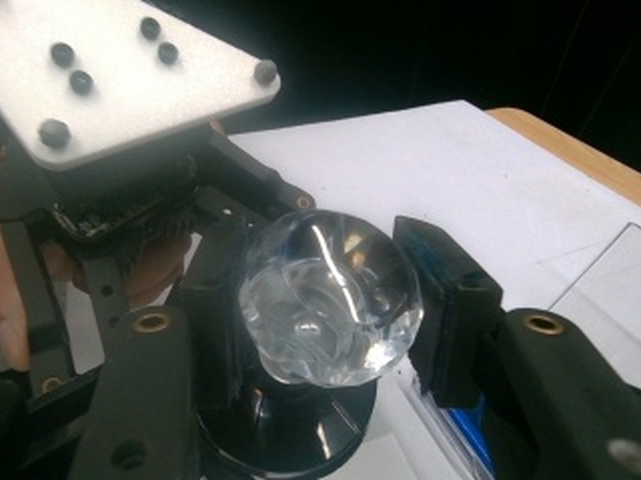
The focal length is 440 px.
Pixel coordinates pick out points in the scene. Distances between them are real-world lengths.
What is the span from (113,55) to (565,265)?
35.9 centimetres

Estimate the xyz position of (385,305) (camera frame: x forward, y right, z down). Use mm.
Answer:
(82, 12, 12)

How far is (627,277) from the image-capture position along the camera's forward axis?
246mm

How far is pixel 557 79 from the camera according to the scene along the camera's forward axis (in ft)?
4.40

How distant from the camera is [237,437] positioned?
97mm

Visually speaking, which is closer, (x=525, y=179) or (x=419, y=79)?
(x=525, y=179)

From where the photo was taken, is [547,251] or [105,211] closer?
[105,211]

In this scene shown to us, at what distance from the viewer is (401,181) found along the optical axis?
43.0 centimetres

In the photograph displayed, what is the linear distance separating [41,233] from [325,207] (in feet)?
0.89

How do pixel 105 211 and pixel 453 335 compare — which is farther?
pixel 105 211

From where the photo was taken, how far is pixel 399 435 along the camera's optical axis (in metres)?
0.24

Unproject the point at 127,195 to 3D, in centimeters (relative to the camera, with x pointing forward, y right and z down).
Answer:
(13.2, -6.1, -1.4)

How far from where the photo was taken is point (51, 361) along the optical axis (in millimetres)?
116

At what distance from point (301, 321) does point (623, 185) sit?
0.53 meters

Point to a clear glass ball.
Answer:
(327,301)

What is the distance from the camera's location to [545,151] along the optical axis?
0.50m

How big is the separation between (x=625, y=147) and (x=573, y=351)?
1.69m

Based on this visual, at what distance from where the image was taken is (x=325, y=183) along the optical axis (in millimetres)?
417
